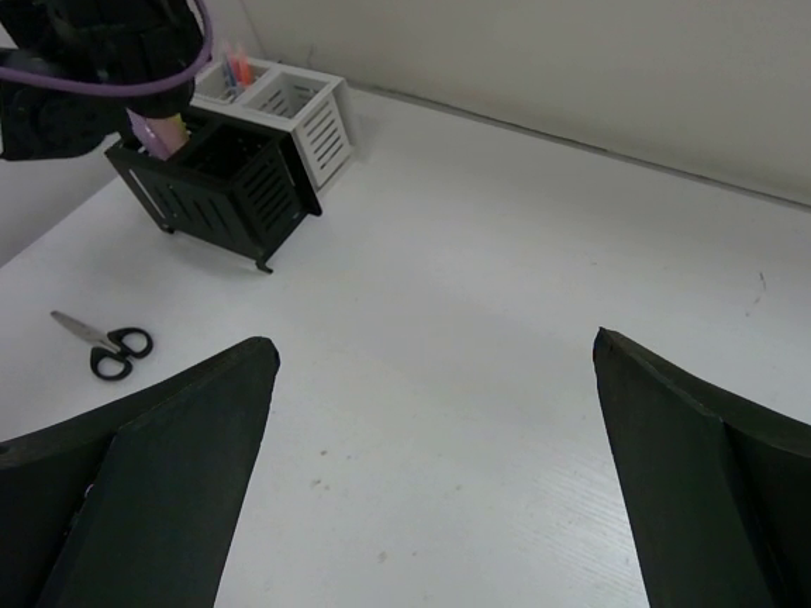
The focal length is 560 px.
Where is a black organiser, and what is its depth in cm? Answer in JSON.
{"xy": [235, 189], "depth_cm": 56.1}
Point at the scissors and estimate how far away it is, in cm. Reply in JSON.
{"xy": [110, 348], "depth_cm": 60.3}
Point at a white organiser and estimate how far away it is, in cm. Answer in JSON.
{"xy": [317, 121], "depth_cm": 64.7}
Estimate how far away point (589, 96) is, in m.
0.698
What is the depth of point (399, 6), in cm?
75.3
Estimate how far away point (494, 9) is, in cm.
67.9
